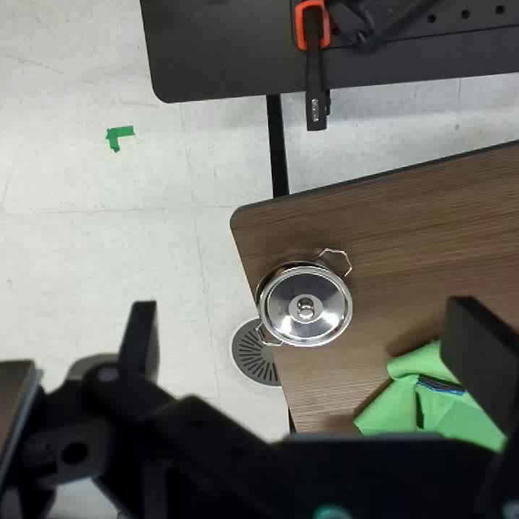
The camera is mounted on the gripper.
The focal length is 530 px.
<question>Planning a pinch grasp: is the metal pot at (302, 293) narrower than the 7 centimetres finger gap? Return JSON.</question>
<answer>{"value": false}</answer>
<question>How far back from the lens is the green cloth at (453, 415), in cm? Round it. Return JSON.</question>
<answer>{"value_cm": 62}</answer>
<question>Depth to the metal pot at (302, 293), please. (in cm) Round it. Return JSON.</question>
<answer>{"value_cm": 58}</answer>
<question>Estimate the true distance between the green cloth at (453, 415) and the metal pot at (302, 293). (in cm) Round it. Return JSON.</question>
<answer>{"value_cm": 24}</answer>
